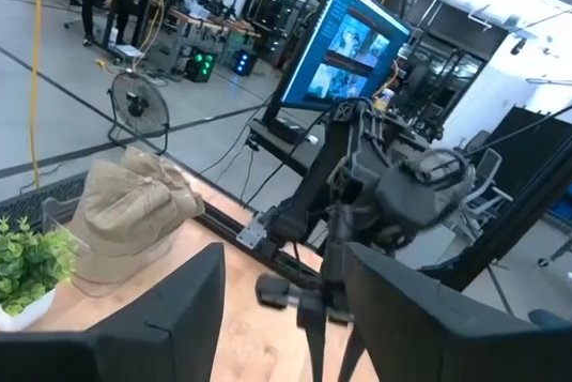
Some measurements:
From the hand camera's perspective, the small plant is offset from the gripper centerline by 17cm down.
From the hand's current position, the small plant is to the left.
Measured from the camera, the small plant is 41cm away.
